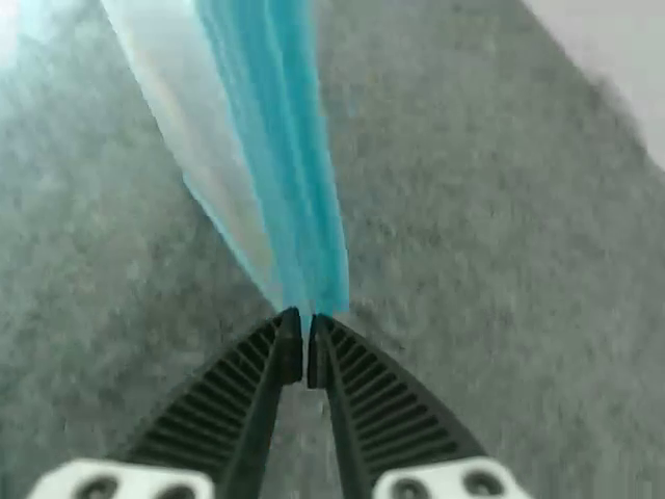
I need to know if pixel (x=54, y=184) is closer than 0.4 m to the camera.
Yep
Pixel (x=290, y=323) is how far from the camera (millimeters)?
129 mm
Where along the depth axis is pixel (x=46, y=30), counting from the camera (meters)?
0.236 m
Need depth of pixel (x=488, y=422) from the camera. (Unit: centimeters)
24.2 cm
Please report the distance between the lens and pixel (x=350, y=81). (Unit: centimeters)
27.4 cm
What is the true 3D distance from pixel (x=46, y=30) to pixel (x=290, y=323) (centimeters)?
21.7 cm
